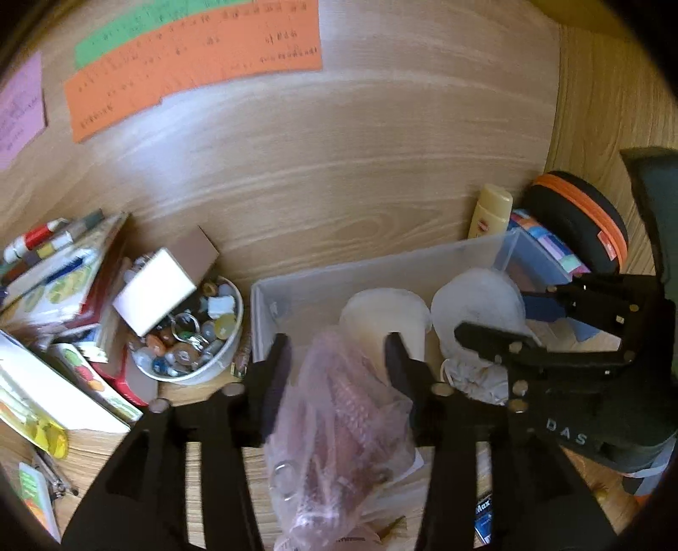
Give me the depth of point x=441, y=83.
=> Around 17.2 cm.
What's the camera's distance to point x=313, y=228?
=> Around 23.4 cm.
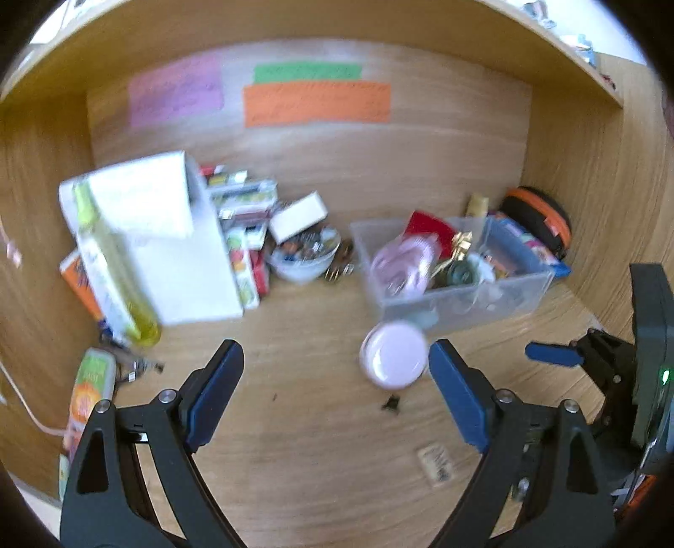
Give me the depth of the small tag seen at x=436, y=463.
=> Around 16.4 cm.
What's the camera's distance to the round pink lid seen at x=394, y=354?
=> Around 21.3 cm.
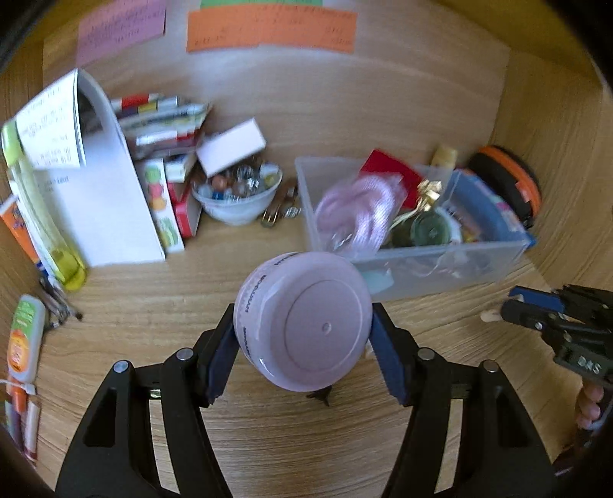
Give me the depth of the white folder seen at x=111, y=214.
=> Around 17.7 cm.
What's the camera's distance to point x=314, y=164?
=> Around 26.3 cm.
